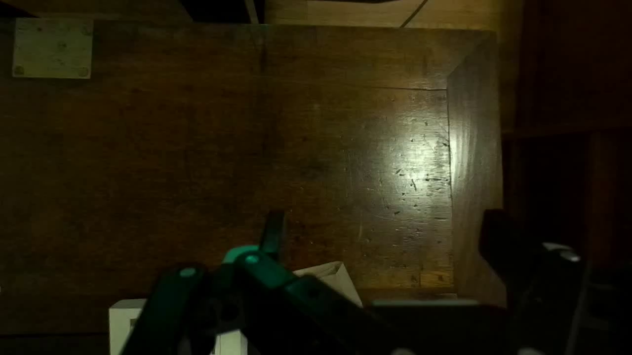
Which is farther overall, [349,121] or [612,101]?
[612,101]

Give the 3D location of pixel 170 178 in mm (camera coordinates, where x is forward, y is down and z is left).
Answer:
(384, -2, 158)

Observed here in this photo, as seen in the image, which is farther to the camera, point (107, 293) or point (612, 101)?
point (612, 101)

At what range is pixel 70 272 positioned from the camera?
1.215 feet

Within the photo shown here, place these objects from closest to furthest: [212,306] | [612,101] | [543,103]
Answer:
[212,306]
[612,101]
[543,103]

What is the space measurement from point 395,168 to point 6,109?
41.5 cm

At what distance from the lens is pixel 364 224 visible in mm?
400

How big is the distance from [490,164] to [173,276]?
0.398 meters

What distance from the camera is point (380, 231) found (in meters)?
0.401

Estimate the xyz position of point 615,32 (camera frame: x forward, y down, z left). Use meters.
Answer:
(0.836, -0.342, -0.684)

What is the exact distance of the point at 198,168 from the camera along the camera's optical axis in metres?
0.388

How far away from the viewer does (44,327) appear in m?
0.367

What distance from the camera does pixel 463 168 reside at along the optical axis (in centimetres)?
41.6

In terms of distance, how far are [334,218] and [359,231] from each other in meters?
0.032

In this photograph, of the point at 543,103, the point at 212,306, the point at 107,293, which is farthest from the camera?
the point at 543,103

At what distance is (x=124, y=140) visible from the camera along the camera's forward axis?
0.383 metres

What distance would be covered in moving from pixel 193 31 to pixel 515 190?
1.087 m

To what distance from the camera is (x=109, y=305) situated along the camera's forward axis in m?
0.372

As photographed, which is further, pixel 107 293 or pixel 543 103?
pixel 543 103

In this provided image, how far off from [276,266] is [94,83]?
0.378 metres

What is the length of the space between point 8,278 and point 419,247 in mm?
427

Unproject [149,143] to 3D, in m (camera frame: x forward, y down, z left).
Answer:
(0.385, -0.039, 0.180)

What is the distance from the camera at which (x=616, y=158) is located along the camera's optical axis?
821mm
